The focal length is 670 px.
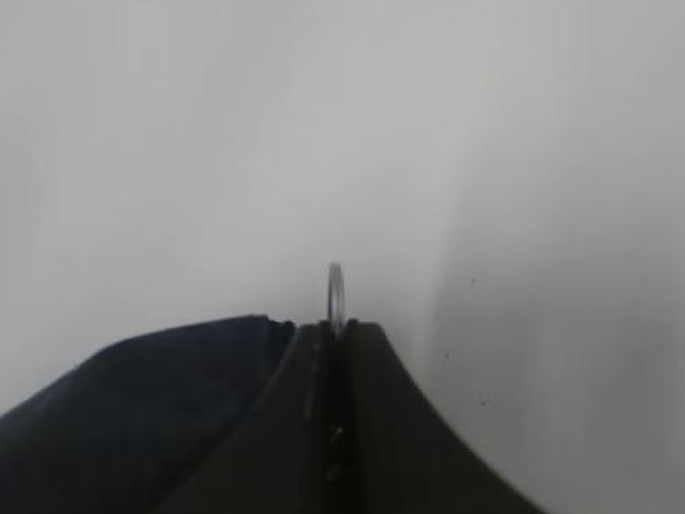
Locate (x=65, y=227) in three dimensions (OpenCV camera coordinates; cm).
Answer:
(-12.2, -1.3, 29.8)

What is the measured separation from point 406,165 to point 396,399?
190 millimetres

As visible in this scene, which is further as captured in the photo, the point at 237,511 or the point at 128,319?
the point at 128,319

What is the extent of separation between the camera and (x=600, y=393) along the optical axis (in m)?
0.215

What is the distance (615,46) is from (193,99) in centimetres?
18.8

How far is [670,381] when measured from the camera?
8.36 inches

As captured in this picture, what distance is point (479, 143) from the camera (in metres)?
0.269

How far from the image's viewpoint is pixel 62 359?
0.268 m

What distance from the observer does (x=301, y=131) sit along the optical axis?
0.964 feet

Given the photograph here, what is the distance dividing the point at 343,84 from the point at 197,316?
4.79 inches

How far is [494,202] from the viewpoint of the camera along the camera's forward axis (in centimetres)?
25.5

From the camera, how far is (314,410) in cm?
9.0

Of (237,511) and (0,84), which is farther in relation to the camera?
(0,84)

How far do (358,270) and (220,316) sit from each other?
56 mm

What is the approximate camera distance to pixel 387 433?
0.276 ft

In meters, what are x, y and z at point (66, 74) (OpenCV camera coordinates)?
(-0.141, -0.093, 0.343)

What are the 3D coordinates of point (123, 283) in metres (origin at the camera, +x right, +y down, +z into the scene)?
(-0.090, 0.011, 0.278)

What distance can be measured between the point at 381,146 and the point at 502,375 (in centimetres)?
10.8

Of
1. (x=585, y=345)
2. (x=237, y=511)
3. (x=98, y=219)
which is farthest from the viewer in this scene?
(x=98, y=219)

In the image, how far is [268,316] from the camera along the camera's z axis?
10.00 inches

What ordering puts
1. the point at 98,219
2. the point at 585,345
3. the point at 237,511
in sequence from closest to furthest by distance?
the point at 237,511 → the point at 585,345 → the point at 98,219

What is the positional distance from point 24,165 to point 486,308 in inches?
8.93

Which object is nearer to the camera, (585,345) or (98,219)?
(585,345)
